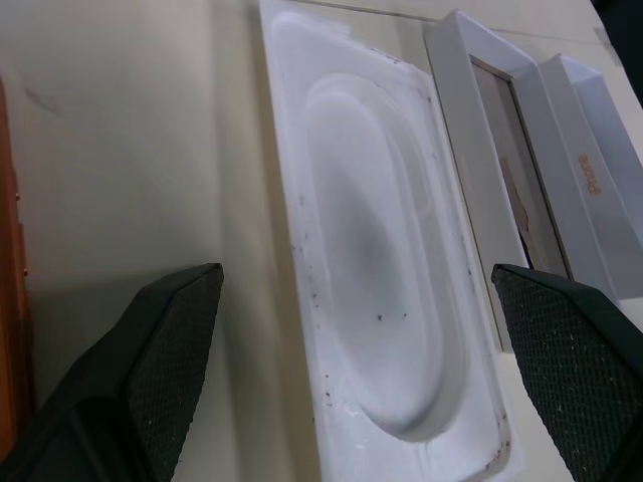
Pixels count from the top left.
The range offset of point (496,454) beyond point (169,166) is 3 cm.
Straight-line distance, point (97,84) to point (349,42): 11 cm.
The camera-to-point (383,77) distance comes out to 17 cm.
